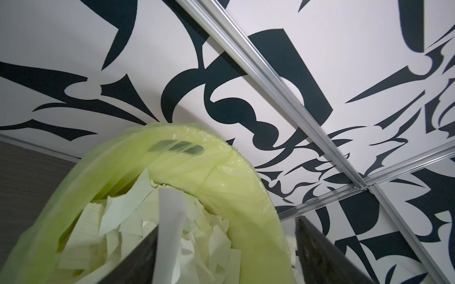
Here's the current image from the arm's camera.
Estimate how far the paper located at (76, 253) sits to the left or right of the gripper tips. Looks like 14.8 cm to the left.
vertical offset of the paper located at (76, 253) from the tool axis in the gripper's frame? Looks like 7.4 cm down.
